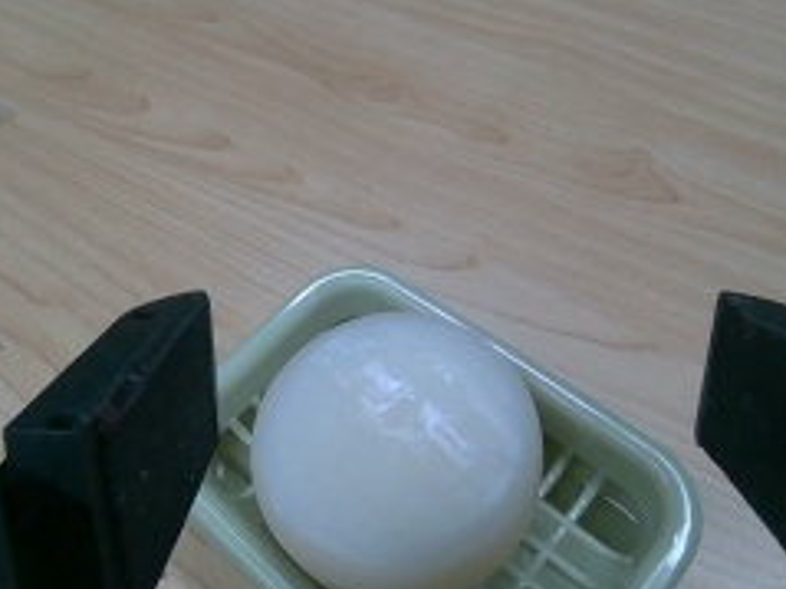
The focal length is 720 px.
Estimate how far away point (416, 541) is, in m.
0.14
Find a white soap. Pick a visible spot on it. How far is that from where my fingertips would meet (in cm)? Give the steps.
Where the fingertips would meet: pixel (456, 354), depth ≈ 11.2 cm
White soap: pixel (399, 432), depth ≈ 15.2 cm
Forward = object depth - fingertip depth = 15.2 - 11.2 = 4.0 cm
Right of the fingertips ≈ -0.9 cm
Down from the fingertips ≈ 1.9 cm
Total distance = sqrt(forward^2 + right^2 + down^2) = sqrt(4.0^2 + (-0.9)^2 + 1.9^2) = 4.5 cm
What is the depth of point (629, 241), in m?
0.25
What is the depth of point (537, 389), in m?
0.18
